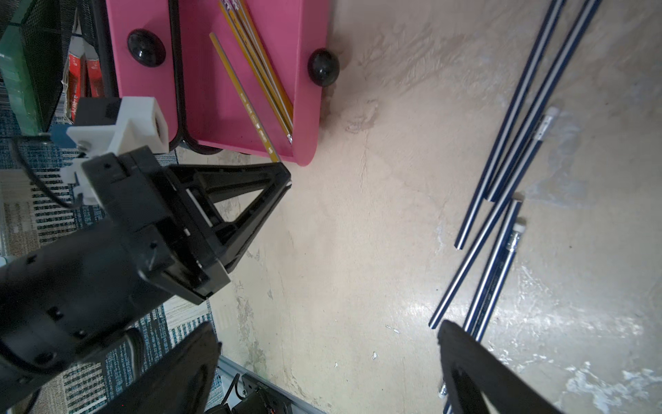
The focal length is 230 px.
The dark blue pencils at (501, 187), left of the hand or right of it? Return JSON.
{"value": "right"}
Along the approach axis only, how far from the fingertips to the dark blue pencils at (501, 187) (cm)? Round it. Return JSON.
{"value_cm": 10}
